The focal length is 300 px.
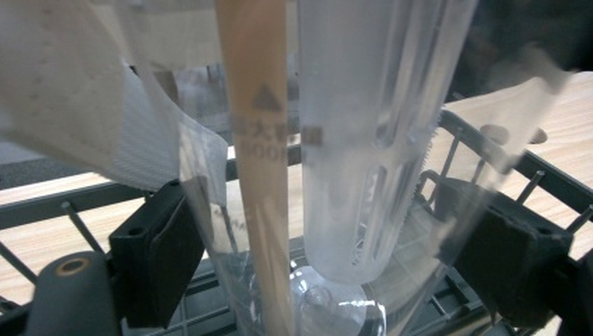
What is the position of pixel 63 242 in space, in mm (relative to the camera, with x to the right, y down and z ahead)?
(-172, 55, 222)

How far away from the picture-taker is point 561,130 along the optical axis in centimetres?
34.0

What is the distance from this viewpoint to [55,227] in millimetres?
232

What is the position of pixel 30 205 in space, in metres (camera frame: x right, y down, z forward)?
(-0.097, 0.013, 0.110)

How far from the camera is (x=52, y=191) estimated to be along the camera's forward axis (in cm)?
26.3

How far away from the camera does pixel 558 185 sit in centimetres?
12.0

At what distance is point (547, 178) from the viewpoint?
12.3 cm

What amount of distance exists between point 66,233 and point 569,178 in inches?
12.04

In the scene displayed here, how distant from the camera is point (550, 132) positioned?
0.338 meters

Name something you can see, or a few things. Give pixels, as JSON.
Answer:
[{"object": "clear plastic tube", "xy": [364, 140]}, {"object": "wooden stick", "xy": [258, 140]}]

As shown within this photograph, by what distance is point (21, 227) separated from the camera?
0.231m

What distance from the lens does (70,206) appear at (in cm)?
11.3
